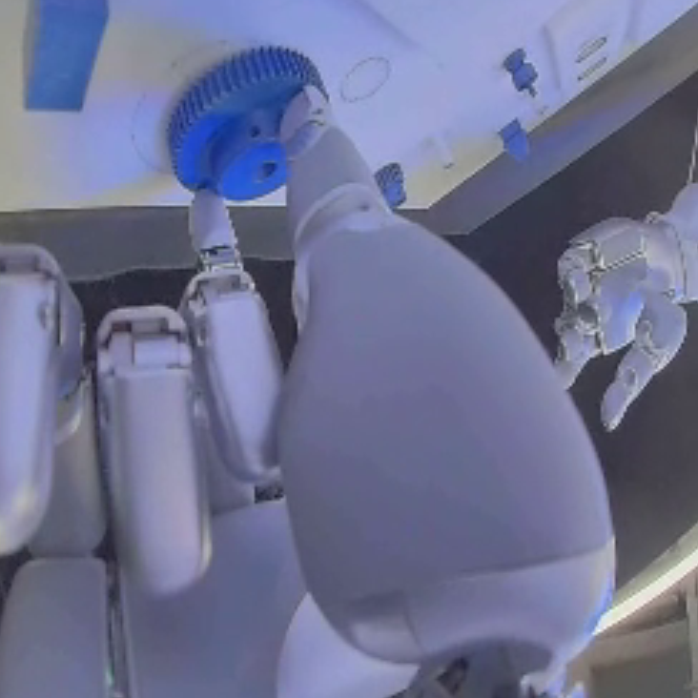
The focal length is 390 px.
The point at <198, 44> is at a depth of 0.088 m.
Between the point at <90, 273> and the point at <387, 78>, the nearer to the camera turns out to be the point at <387, 78>.
From where the picture was taken, the point at <104, 147> is about 0.105 m away.
The z-distance from the camera to the point at <493, 101> is 0.222 m.
In the real scene, the point at <387, 78> and the point at <493, 101> are separated by 0.114 m, point to point.
The camera is separated from the point at <173, 104> by 0.106 m.
